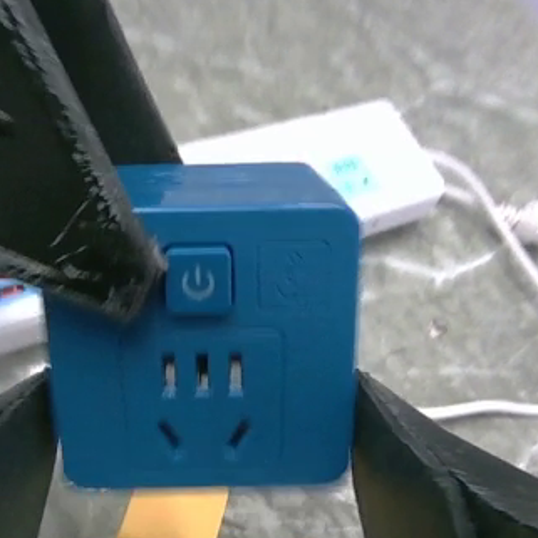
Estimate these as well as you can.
- For someone opposite the camera, to bring the white power strip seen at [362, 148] closer to the blue plug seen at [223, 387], should I say move it to your right or left?
= right
- Turning the photo 90 degrees so its right edge becomes the bottom, would the white power strip be above or below the gripper?
= below
- Viewed upside down, would the white power strip look higher in the photo than the blue plug?
= no
- Does the white power strip fall short of being as far from the camera as the blue plug?
= no
- If a radar at the camera scanned the scene, which of the blue plug or the white power strip would give the shorter echo delay?
= the blue plug
